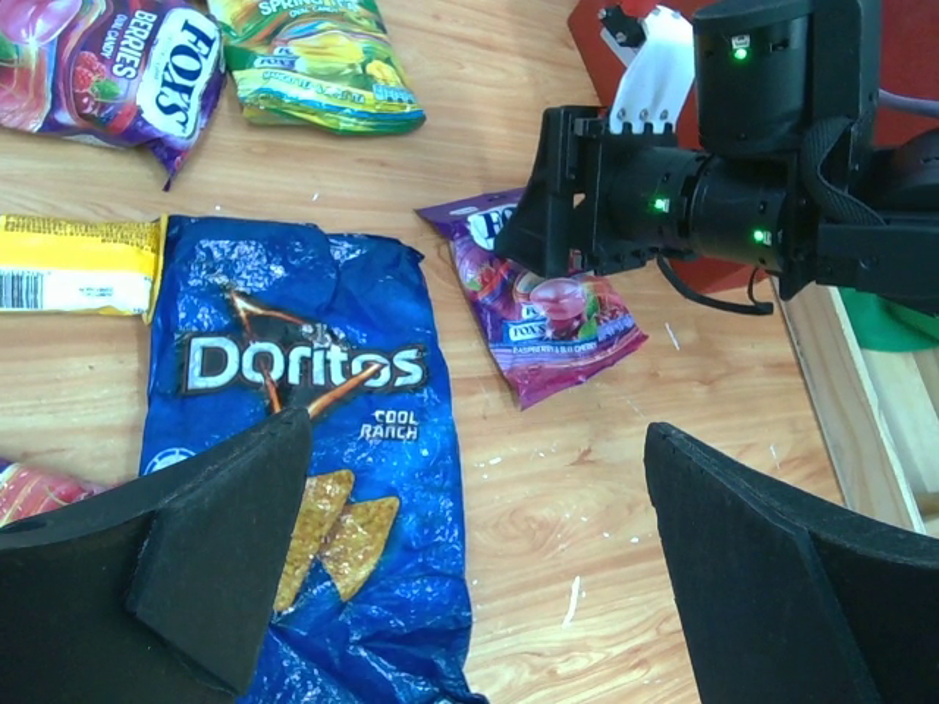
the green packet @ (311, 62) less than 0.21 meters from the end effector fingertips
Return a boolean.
False
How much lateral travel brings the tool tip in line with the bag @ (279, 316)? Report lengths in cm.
Maybe 11.9 centimeters to the left.
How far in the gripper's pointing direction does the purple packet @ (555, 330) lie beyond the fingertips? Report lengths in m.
I'd say 0.205 meters.
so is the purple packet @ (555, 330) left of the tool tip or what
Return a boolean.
False
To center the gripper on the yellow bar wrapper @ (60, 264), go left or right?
The yellow bar wrapper @ (60, 264)? left.
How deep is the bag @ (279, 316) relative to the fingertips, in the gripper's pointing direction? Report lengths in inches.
The bag @ (279, 316): 5.9 inches.
